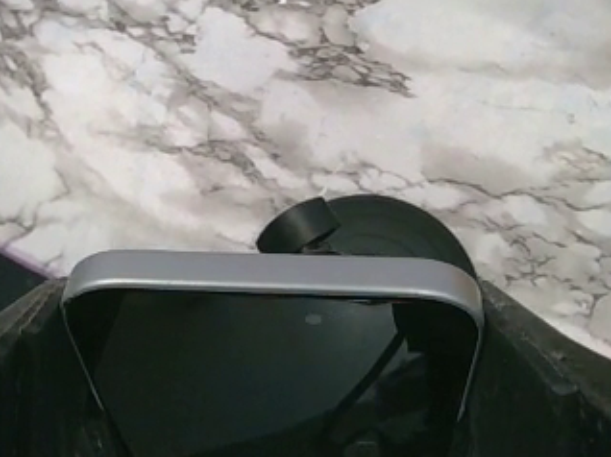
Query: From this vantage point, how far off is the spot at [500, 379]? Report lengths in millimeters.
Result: 118 mm
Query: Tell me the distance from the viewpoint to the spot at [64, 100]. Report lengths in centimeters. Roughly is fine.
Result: 42 cm
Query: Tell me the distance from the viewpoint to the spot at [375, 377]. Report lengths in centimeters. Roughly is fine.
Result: 14 cm
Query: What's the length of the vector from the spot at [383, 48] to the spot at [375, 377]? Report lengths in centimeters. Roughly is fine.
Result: 29 cm
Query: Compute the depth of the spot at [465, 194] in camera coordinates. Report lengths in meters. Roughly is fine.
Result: 0.38 m
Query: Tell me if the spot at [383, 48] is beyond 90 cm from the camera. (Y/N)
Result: N
